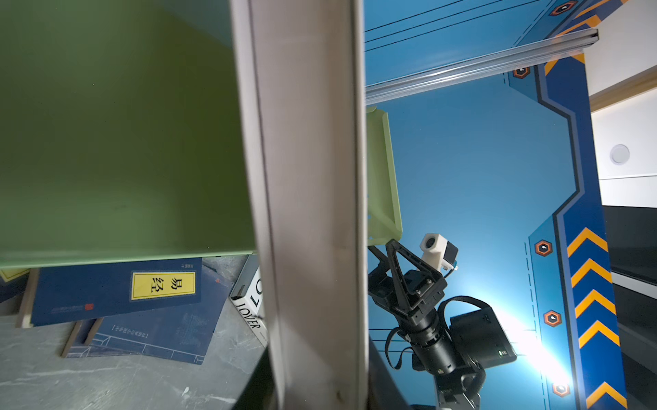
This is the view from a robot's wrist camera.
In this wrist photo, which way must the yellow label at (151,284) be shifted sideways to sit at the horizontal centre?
Right.
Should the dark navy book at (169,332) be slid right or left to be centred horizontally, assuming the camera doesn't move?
Right.
